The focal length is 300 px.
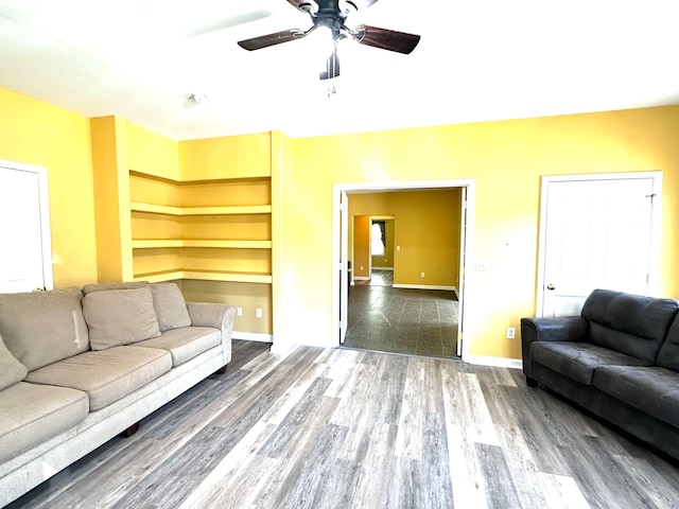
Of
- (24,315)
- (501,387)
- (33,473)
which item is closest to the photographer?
(33,473)

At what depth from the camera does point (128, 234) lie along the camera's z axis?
129 inches

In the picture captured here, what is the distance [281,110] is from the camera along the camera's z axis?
308 centimetres

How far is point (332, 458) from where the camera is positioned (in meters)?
1.96

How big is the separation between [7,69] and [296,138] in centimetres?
256

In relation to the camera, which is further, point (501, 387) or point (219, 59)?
point (501, 387)

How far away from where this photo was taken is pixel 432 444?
6.88ft

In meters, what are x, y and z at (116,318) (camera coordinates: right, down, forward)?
(-1.92, 0.55, 2.54)

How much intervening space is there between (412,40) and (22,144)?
3421 mm

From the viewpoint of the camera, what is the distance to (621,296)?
2.71 meters

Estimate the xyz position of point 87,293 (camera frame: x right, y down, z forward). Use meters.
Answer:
(-2.27, 0.35, 2.67)

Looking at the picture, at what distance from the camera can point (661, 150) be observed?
9.52 ft

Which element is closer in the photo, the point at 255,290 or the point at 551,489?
the point at 551,489

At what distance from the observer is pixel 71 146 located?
305cm

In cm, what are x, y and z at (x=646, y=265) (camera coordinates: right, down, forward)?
(304, 11, 294)

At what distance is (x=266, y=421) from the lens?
2.35 m

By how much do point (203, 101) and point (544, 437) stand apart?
401 cm

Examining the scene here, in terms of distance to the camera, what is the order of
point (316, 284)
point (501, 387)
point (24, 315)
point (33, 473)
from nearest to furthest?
point (33, 473) → point (24, 315) → point (501, 387) → point (316, 284)

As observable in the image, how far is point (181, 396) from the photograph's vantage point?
2734 mm

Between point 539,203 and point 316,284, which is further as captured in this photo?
point 316,284

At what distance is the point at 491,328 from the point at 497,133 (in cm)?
219

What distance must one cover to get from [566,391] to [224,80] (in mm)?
3914

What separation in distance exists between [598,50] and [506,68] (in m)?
0.56
